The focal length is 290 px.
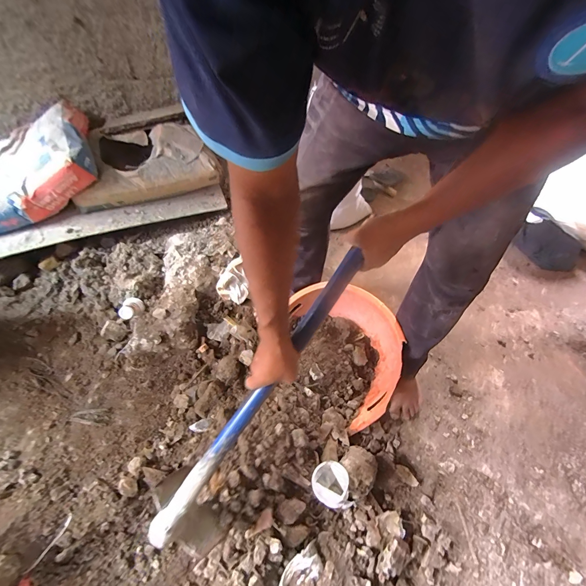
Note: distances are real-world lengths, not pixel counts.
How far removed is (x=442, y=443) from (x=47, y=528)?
101.2 centimetres

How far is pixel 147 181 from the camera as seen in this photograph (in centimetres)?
109.4

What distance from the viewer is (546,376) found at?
37.89 inches

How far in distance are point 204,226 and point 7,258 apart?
68.7cm

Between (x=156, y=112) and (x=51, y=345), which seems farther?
(x=156, y=112)

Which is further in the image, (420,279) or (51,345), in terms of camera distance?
(51,345)

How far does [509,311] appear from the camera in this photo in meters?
1.096

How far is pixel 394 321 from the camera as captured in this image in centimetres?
84.3

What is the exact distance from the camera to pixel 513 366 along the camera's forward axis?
98.6 centimetres

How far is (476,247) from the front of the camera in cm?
53.0

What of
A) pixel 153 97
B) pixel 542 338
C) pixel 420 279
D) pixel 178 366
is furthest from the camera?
pixel 153 97

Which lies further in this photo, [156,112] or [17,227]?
[156,112]

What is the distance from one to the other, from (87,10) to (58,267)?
33.40 inches

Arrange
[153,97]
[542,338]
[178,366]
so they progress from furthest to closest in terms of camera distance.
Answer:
[153,97] → [542,338] → [178,366]

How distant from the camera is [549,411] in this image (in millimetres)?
898

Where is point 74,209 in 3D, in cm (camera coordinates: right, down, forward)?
(-82.9, -31.9, 109.9)

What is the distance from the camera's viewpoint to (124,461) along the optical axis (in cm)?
78.2

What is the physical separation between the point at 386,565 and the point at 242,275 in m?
0.871

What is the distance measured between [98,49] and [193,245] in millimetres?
737

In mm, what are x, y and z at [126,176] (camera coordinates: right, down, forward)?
(-617, -431, 1071)

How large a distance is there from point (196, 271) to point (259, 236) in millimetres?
721

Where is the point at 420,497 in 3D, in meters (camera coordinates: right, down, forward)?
(0.325, 0.521, 0.736)

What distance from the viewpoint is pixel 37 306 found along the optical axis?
1049mm
